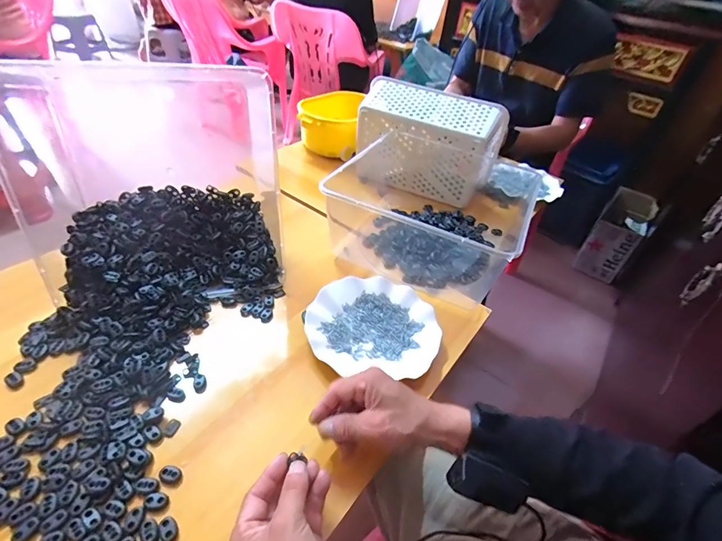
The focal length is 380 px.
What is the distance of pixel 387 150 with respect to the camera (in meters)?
0.82

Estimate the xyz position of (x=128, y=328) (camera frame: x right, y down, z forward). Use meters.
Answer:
(-0.296, 0.073, 0.485)

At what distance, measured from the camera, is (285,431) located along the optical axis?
17.03 inches

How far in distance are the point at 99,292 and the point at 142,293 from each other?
0.177ft

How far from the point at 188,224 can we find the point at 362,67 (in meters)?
1.59

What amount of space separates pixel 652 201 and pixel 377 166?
1225 mm

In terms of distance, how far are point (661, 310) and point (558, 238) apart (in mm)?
616

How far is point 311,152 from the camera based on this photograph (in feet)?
3.12

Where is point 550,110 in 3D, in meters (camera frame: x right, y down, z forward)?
(0.578, -0.489, 1.162)

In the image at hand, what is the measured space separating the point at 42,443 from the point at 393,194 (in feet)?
2.31

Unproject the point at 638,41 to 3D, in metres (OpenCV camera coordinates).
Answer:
(0.947, -0.784, 1.301)

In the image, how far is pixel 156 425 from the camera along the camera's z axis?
41.7 cm

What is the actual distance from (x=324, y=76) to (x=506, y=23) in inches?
39.70

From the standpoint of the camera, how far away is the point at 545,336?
54.67 inches

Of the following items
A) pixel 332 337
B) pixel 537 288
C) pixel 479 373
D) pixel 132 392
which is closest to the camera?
pixel 132 392

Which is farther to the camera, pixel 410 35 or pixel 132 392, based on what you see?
pixel 410 35

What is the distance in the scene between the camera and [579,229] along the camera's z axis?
1697 millimetres

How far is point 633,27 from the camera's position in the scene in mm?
1289

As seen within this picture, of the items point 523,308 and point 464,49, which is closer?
point 464,49

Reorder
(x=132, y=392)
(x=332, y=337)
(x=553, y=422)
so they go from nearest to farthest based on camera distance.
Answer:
(x=553, y=422)
(x=132, y=392)
(x=332, y=337)

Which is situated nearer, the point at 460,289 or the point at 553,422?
the point at 553,422

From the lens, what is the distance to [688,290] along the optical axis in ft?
2.10

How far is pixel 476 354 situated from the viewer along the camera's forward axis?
1.20 m
